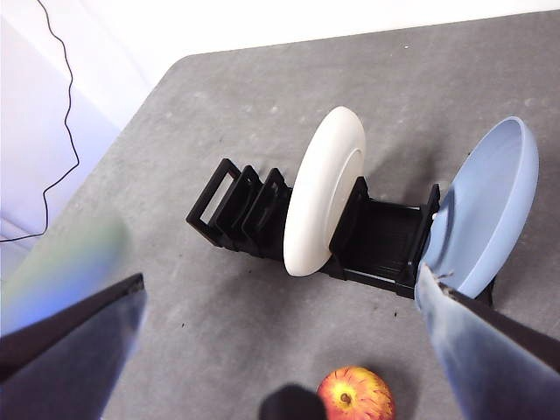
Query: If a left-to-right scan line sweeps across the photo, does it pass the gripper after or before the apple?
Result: Before
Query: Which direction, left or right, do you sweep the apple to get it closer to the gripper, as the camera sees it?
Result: Left
